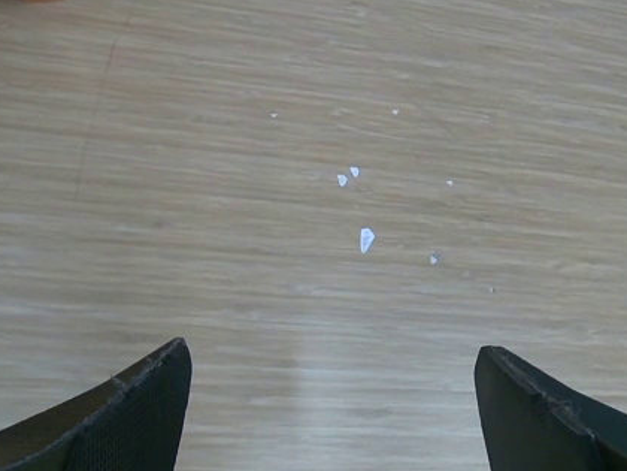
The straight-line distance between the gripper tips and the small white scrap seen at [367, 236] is 9 inches.
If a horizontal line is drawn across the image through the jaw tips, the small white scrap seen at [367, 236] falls above it.
